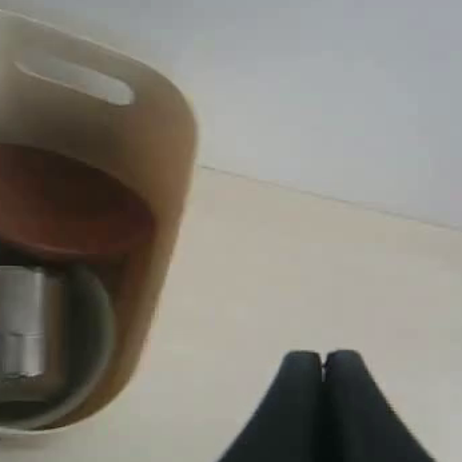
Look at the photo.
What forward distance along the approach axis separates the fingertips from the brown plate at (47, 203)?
around 33.6 centimetres

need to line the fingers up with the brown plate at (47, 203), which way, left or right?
left

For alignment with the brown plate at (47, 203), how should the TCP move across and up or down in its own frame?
left 18.6 centimetres / down 8.1 centimetres

